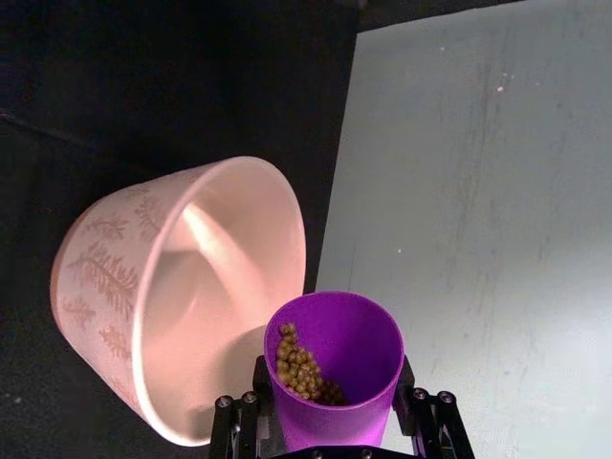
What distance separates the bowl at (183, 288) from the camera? Roughly 0.235 m
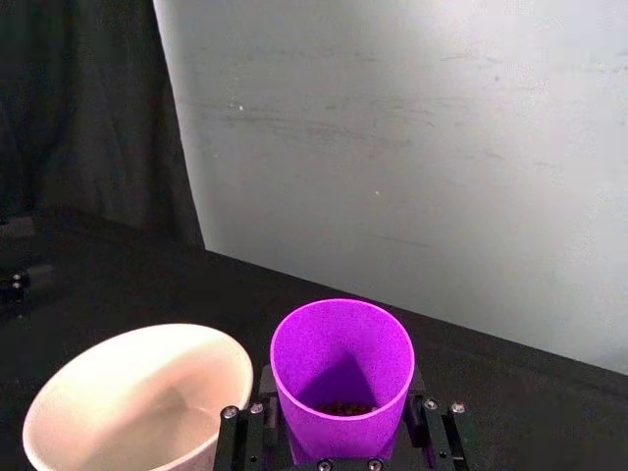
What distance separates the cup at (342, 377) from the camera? Roughly 0.169 m
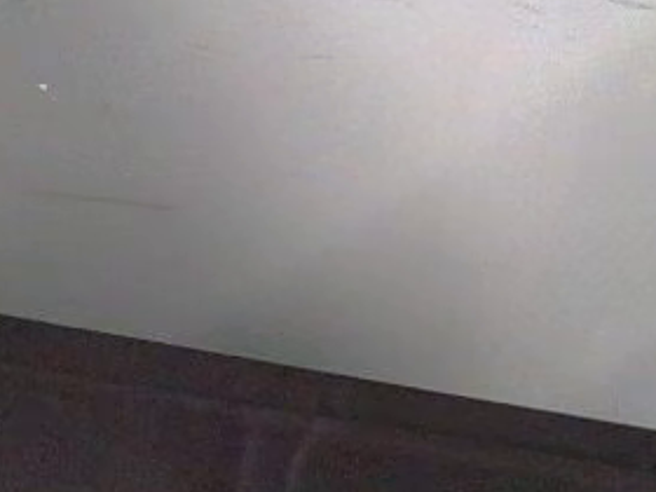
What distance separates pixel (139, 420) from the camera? Roughly 0.376 m
